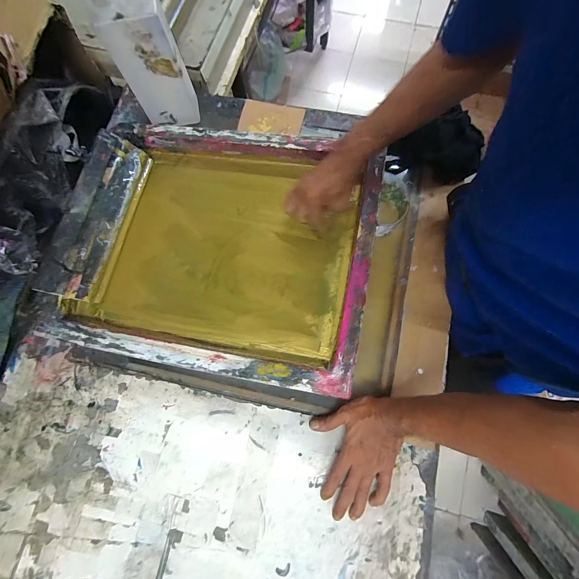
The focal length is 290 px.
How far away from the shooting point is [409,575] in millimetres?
401

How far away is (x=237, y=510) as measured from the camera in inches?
16.89

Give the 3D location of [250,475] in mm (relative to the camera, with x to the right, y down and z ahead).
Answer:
(-60, 284, 438)

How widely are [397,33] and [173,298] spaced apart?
78.87 inches

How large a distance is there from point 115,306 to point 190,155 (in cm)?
30.8

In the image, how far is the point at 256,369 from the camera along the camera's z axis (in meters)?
0.404

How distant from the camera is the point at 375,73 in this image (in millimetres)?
1594

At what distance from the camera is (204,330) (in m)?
0.464

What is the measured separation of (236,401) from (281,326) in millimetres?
143

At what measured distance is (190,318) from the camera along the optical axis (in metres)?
0.472

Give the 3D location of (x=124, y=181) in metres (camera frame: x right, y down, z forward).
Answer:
(-0.292, -0.191, 0.508)

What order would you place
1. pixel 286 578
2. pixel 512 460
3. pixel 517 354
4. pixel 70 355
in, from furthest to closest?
1. pixel 70 355
2. pixel 286 578
3. pixel 517 354
4. pixel 512 460

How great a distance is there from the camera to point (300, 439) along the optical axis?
17.56 inches

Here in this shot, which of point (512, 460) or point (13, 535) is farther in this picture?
point (13, 535)

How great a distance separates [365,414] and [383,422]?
0.087ft

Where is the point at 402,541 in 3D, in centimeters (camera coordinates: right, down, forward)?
(16.3, 36.2, 41.1)

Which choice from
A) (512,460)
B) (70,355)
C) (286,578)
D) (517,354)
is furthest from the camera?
(70,355)

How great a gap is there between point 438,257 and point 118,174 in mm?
581

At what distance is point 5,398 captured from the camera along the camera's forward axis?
462mm

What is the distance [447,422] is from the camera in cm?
31.9

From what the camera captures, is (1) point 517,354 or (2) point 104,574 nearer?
(1) point 517,354

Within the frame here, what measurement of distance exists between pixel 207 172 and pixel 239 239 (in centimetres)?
14.9

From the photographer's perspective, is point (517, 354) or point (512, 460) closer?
point (512, 460)
